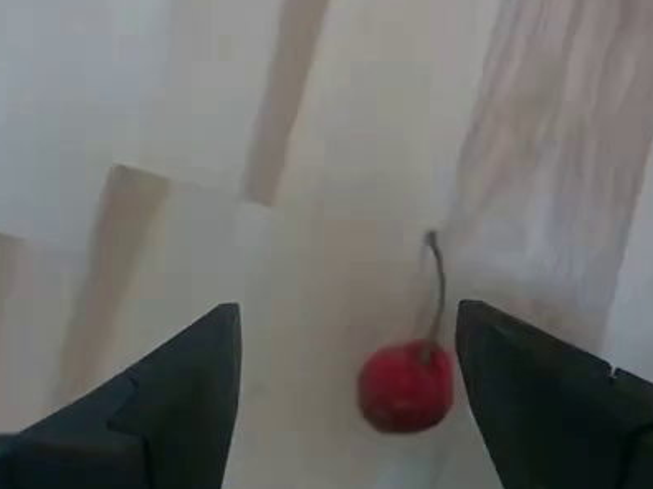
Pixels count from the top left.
The red cherry is approximately 2.2 centimetres in width.
The red cherry has a depth from the camera of 12.5 centimetres.
